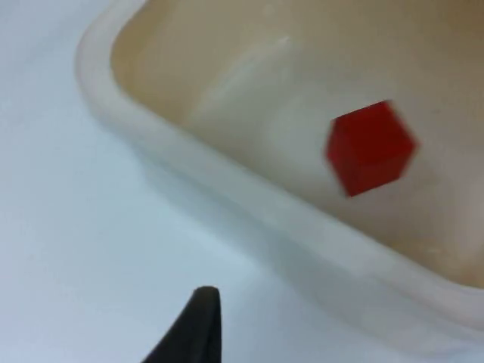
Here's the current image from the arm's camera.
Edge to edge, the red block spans 0.070 m.
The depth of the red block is 0.363 m.
